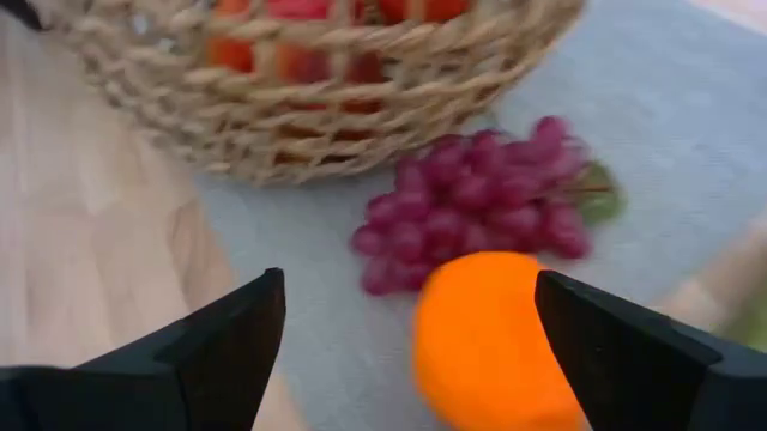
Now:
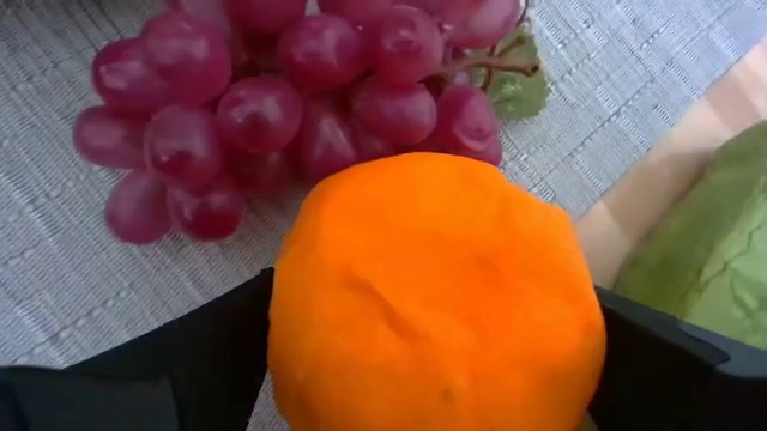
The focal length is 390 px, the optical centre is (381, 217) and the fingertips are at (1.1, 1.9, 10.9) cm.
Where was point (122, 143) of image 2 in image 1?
[375, 243]
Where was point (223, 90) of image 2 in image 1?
[426, 213]
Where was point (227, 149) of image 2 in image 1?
[425, 242]
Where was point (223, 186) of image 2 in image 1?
[421, 262]
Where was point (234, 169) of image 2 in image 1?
[427, 253]
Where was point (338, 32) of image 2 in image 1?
[476, 184]
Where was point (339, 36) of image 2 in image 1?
[477, 185]
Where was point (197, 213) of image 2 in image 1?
[408, 276]
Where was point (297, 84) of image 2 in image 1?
[459, 209]
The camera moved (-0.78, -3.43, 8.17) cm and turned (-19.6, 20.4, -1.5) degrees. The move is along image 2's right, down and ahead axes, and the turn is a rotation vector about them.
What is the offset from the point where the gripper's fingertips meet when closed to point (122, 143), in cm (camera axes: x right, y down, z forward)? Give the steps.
Same point in image 1: (375, 243)
Lens distortion: small
Corrected for the turn = (375, 243) rotated by (19.6, -20.4, 1.5) degrees = (226, 100)
Shift in x = 226 − 122 = 104 px
Pixels from centre = 226 − 381 = -155 px
Depth = (focal length × move right − pixels from centre × move ahead) / shift = (390 × (-0.78) − (-155) × 8.17) / 104 = (-304.2 − (-1266.35)) / 104 = 962.15 / 104 = 9.3 cm
Right of the camera = (x − centre x) × depth / focal length = (122 − 381) × 9.3 / 390 = -6.2 cm
Down from the camera = (y − centre y) × depth / focal length = (143 − 217) × 9.3 / 390 = -1.8 cm
Offset = (right, down, depth) − fingertips = (-6.2, -1.8, 9.3) − (1.1, 1.9, 10.9) = (-7.3, -3.7, -1.6) cm
Between the fingers? no
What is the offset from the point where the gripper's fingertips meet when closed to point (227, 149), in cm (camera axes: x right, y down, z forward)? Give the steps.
Same point in image 1: (425, 242)
Lens distortion: small
Corrected for the turn = (425, 242) rotated by (19.6, -20.4, 1.5) degrees = (283, 102)
Shift in x = 283 − 227 = 56 px
Pixels from centre = 283 − 381 = -98 px
Depth = (focal length × move right − pixels from centre × move ahead) / shift = (390 × (-0.78) − (-98) × 8.17) / 56 = (-304.2 − (-800.66)) / 56 = 496.46 / 56 = 8.9 cm
Right of the camera = (x − centre x) × depth / focal length = (227 − 381) × 8.9 / 390 = -3.5 cm
Down from the camera = (y − centre y) × depth / focal length = (149 − 217) × 8.9 / 390 = -1.6 cm
Offset = (right, down, depth) − fingertips = (-3.5, -1.6, 8.9) − (1.1, 1.9, 10.9) = (-4.6, -3.5, -2.0) cm
Between the fingers? no
